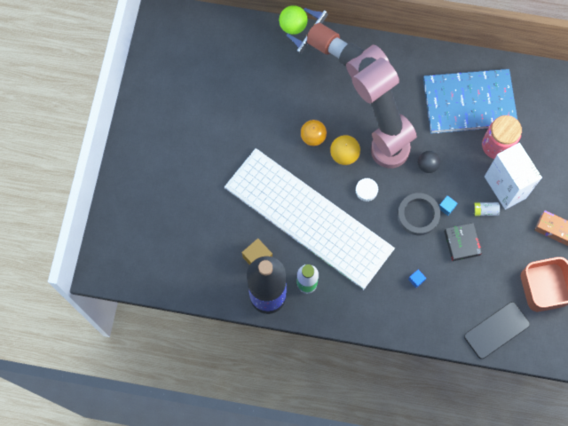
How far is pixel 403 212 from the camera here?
2545 mm

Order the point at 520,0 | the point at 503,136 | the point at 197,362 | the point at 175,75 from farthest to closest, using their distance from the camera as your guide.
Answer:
the point at 520,0 → the point at 197,362 → the point at 175,75 → the point at 503,136

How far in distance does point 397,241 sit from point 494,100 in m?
0.453

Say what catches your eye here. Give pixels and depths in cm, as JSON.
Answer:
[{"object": "box", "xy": [462, 241], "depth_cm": 252.0}, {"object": "block", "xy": [256, 251], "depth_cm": 248.8}]

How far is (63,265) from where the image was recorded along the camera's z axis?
241.5 cm

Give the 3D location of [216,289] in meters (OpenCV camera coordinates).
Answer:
(-0.167, 0.189, 2.515)

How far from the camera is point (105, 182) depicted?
2593 mm

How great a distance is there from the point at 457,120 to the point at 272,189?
506 millimetres

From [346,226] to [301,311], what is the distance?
0.788 feet

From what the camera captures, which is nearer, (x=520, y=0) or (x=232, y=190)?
(x=232, y=190)

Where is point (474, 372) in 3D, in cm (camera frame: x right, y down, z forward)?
(57.1, 47.8, 307.1)

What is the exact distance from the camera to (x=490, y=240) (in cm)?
254.9

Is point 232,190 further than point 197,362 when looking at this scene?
No

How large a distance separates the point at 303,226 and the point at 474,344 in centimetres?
50.4

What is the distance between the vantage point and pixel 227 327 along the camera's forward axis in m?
3.110

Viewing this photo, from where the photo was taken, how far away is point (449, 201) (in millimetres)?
2545

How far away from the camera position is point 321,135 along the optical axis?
8.444 feet

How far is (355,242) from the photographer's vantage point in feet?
8.312
